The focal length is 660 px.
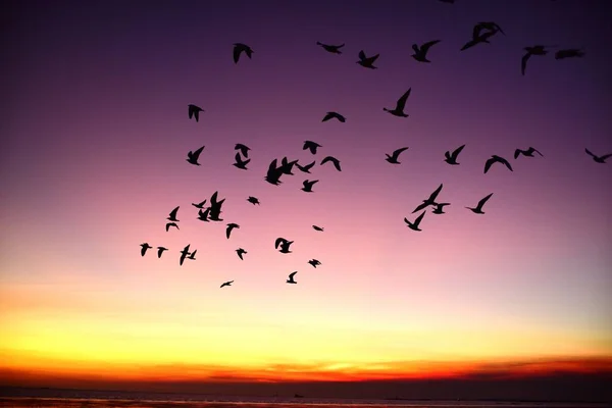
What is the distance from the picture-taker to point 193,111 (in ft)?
82.2

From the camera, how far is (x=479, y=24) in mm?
18734

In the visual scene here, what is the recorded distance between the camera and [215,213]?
24625mm

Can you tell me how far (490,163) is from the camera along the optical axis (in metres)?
23.7

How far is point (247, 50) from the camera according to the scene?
22141 mm

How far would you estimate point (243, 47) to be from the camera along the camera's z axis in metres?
22.2

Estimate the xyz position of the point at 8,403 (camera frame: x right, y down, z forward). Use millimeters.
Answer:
(-31038, 20816, 68938)

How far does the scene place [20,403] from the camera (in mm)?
69688

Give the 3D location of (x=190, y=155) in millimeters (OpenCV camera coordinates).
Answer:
(-4355, -1823, 24844)

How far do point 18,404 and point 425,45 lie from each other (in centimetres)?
6132

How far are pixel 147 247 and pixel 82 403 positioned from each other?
189 feet

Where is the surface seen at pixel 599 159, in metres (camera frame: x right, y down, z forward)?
(8.94, -1.35, 20.12)

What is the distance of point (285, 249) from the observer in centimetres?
2720

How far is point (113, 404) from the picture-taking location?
3066 inches
